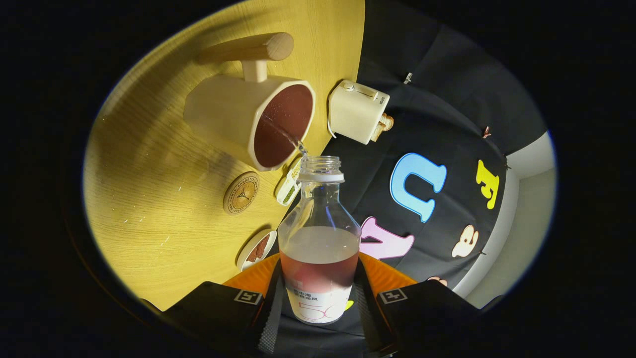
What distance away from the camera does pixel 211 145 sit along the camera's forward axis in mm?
153

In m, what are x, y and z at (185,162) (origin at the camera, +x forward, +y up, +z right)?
(0.125, 0.027, -0.145)

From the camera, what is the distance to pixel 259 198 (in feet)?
1.051

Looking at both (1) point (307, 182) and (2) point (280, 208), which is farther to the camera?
(2) point (280, 208)

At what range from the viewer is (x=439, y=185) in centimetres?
67.5

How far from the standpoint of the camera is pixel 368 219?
2.173 feet

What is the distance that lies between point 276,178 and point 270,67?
260mm

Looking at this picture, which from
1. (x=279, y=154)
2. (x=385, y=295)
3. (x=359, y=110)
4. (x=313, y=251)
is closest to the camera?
(x=385, y=295)

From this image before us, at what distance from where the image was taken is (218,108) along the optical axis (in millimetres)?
81

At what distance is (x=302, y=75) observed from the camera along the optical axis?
0.242 meters

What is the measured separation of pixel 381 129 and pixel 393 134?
0.333m

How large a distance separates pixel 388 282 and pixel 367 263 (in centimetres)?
3.0

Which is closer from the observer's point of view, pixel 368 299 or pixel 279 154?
pixel 368 299

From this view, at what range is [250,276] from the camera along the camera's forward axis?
89 millimetres

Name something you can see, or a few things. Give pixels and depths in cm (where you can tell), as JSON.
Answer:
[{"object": "counter", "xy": [149, 199]}, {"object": "bottle", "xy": [319, 238], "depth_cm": 9.6}, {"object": "coaster", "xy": [240, 193], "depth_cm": 24.2}]

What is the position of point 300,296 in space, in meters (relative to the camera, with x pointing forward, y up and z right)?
(0.100, -0.101, -0.017)

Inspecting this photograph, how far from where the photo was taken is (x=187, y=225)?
0.503 ft

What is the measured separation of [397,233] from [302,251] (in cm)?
68.7
